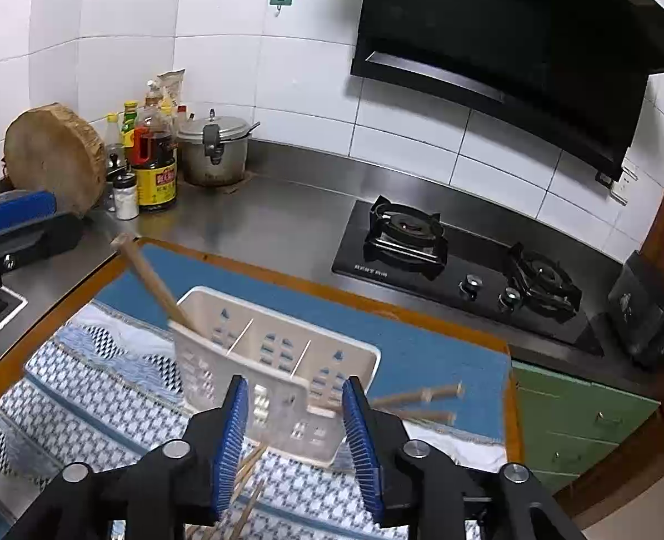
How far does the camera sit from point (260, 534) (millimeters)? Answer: approx. 256mm
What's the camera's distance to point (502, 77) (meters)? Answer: approx. 0.75m
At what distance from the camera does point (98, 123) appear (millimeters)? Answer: approx. 716mm
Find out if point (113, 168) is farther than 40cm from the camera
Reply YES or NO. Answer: YES
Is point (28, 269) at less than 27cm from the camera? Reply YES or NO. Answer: NO
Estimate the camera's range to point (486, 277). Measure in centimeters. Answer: approx. 82cm
